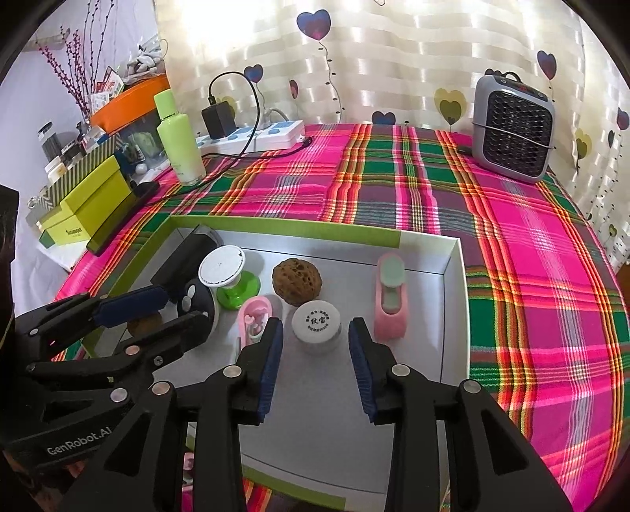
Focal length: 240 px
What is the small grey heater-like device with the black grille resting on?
The plaid tablecloth
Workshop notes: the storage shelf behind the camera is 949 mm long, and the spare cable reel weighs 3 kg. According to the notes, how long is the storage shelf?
The storage shelf is 949 mm long.
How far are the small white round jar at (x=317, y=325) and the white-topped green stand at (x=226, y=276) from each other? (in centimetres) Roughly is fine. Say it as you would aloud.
Six centimetres.
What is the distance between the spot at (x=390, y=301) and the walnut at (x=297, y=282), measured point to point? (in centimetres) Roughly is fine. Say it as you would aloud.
Five centimetres.
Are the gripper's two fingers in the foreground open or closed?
Open
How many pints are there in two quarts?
Four pints
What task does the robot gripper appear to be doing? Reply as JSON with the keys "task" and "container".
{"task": "picking up a small object", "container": "shallow box"}
